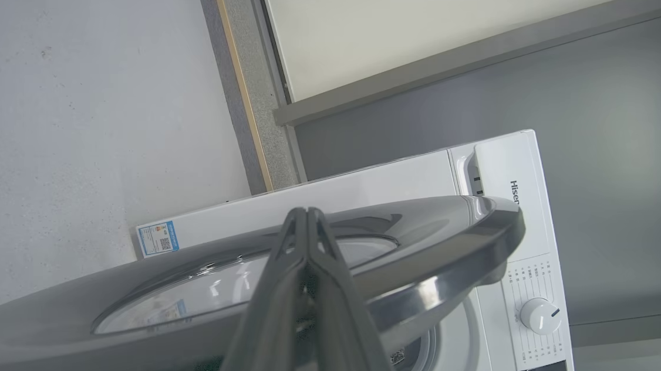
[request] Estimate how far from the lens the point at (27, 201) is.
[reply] 52.1 cm
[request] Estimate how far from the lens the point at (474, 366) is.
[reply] 53.2 cm
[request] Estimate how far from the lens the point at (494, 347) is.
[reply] 52.4 cm
